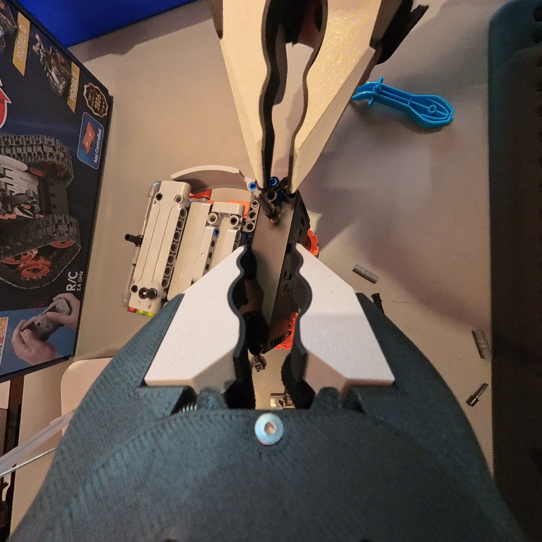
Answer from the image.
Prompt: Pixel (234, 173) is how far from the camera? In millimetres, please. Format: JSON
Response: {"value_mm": 145}

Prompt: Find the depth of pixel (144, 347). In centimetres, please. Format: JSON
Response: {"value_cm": 7.2}

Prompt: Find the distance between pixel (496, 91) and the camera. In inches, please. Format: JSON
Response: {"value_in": 8.1}

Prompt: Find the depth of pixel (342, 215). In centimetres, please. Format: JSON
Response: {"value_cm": 23.0}

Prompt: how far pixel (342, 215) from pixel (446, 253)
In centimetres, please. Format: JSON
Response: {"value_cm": 10.2}

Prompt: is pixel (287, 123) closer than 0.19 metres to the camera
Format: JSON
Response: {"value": false}

